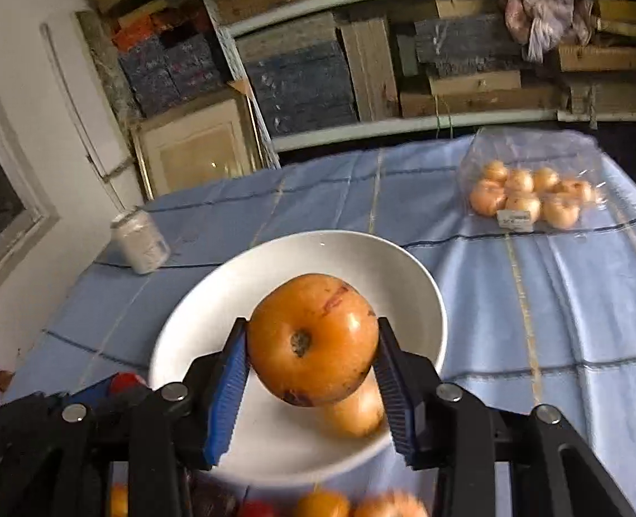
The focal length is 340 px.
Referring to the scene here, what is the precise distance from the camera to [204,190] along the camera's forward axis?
0.643 meters

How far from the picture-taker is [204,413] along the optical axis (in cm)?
7.4

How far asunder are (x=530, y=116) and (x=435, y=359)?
3.968 ft

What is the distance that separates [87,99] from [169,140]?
1.530 ft

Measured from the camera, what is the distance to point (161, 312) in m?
0.393

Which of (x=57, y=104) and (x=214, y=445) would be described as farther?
(x=57, y=104)

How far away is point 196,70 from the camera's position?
50.01 inches

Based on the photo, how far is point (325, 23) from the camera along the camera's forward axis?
1033 millimetres

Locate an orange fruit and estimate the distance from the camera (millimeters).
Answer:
(312, 338), 111 millimeters

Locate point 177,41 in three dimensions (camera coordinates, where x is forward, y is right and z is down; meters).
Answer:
(1.267, -0.654, -1.008)

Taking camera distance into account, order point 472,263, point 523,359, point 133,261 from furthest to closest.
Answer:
point 133,261 > point 472,263 > point 523,359

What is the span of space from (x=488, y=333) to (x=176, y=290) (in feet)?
1.191

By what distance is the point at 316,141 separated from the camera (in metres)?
1.330

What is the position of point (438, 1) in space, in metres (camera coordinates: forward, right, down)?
(0.882, 0.424, -0.876)

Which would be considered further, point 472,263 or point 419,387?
point 472,263

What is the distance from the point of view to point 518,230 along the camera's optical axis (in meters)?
0.323

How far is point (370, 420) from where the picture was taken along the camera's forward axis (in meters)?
0.200

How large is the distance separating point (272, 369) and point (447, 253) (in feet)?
0.889
